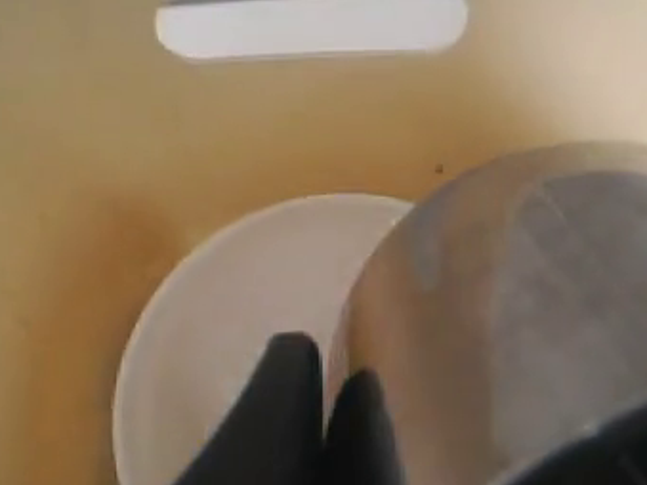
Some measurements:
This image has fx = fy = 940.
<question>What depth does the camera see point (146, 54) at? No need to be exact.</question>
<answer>approximately 24 centimeters</answer>
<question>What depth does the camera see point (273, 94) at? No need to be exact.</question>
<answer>approximately 27 centimeters</answer>
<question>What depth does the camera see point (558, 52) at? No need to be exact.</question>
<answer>approximately 24 centimeters</answer>
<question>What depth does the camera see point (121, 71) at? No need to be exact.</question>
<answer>approximately 25 centimeters</answer>
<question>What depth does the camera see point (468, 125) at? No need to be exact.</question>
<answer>approximately 28 centimeters</answer>
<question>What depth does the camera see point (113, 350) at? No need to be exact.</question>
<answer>approximately 29 centimeters</answer>
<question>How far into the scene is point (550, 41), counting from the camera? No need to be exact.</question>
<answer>approximately 24 centimeters</answer>
